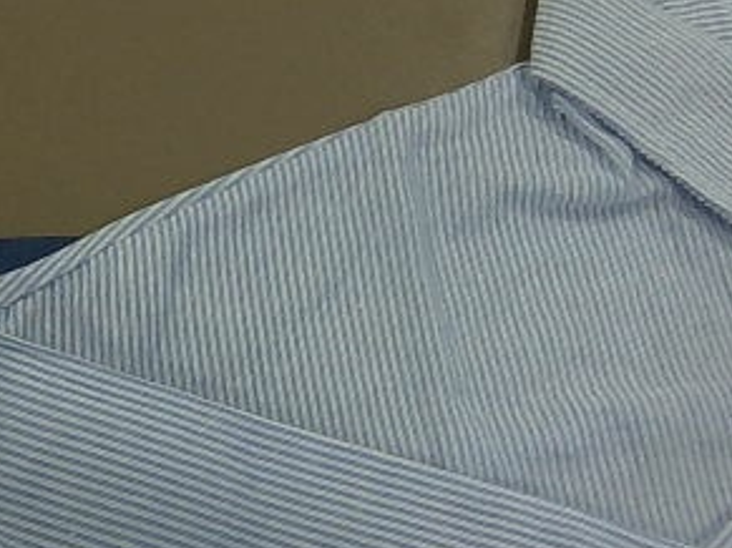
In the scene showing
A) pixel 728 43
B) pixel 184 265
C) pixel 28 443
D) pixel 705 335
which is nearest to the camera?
pixel 28 443

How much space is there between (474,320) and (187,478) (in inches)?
3.36

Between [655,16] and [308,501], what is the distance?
6.97 inches

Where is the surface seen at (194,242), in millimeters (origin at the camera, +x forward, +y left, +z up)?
(305, 45, 8)

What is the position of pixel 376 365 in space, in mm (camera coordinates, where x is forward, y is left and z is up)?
(304, -2, -23)

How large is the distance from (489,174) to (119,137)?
10.2cm

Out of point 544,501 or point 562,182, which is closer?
point 544,501

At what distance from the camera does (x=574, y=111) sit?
0.336m

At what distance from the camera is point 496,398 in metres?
0.308

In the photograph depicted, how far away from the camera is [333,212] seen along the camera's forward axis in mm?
315

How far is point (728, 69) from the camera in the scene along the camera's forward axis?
354mm

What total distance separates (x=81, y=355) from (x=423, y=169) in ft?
0.347

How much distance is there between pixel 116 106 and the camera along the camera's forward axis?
0.317 m

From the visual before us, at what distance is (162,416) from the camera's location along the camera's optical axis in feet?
0.948

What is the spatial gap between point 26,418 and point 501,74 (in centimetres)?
16.5

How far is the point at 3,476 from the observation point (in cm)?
27.9

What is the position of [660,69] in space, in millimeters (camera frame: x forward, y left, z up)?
(349, -85, 60)

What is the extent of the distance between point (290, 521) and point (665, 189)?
141mm

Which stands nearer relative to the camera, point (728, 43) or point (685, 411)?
point (685, 411)

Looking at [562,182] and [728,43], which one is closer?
[562,182]

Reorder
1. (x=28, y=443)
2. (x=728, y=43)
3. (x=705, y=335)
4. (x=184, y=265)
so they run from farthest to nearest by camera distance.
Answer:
(x=728, y=43)
(x=705, y=335)
(x=184, y=265)
(x=28, y=443)

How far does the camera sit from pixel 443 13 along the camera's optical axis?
0.346 metres

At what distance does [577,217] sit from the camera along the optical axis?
1.077 feet
